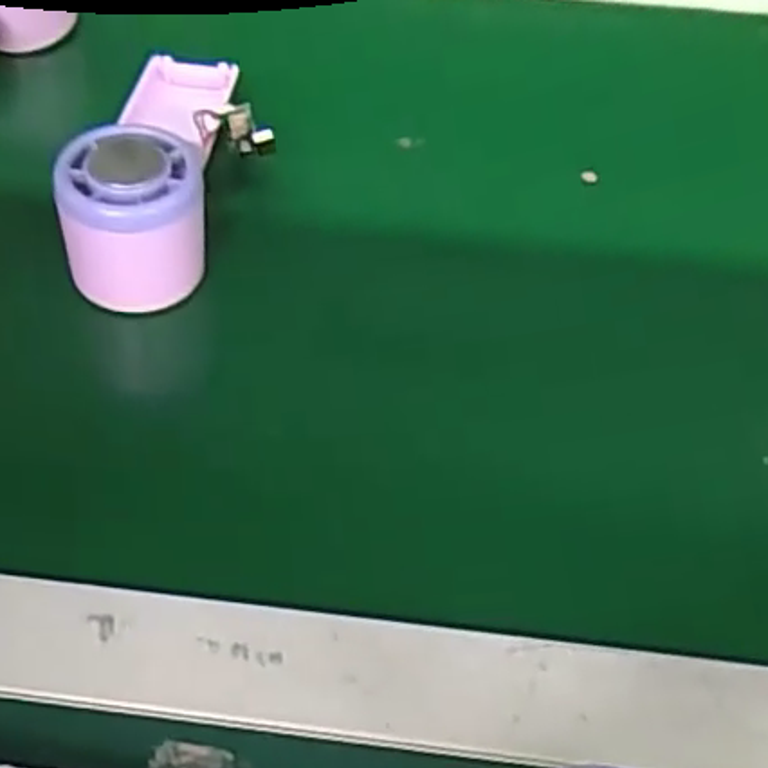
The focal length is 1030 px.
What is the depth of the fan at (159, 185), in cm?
44.4
